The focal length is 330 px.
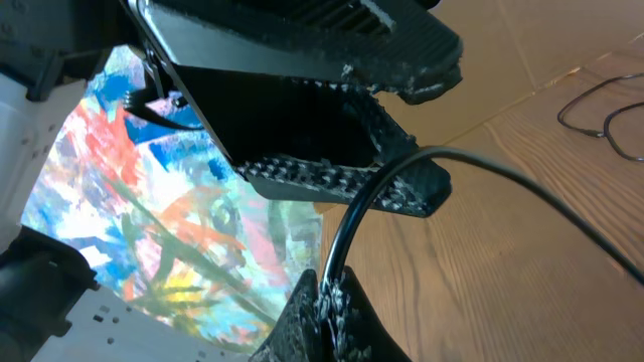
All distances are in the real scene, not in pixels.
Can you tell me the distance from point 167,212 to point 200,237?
0.411 ft

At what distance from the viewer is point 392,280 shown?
56.7 centimetres

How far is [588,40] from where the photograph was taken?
0.65 m

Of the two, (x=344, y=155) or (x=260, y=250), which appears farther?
(x=260, y=250)

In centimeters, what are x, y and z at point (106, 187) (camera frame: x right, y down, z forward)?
(-61.9, 2.4, 94.2)

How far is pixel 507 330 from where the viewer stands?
39.3cm

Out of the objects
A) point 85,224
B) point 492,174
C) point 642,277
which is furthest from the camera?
point 85,224

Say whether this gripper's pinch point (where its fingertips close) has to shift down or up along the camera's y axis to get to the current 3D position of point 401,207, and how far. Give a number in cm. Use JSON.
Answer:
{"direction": "up", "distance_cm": 2.6}

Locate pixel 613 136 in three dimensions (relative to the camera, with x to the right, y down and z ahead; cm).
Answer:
(45.8, -6.7, 50.2)

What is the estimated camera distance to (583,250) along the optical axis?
0.41 m

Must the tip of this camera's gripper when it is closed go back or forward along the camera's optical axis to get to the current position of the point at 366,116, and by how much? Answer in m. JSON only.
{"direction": "forward", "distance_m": 0.036}

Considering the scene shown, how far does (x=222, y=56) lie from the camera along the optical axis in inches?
2.91

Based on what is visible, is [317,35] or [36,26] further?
[36,26]

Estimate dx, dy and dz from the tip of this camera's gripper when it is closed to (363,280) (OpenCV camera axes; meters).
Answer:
(0.084, 0.154, 0.517)

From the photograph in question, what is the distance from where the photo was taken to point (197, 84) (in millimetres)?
103

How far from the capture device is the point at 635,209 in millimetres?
404

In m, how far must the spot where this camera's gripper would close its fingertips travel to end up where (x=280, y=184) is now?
0.05

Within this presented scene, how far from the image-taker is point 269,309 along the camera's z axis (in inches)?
45.81

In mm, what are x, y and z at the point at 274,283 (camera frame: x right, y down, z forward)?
(-150, 347, 1090)

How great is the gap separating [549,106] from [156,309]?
1.35m

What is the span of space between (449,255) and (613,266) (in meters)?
0.20

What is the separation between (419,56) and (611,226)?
19.46 inches

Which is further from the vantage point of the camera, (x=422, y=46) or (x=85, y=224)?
(x=85, y=224)

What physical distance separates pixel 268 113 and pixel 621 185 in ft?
1.73

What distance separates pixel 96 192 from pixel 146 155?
23.0cm

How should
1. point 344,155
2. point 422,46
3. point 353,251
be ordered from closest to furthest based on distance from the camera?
point 422,46 → point 344,155 → point 353,251

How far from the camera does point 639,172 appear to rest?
0.43m
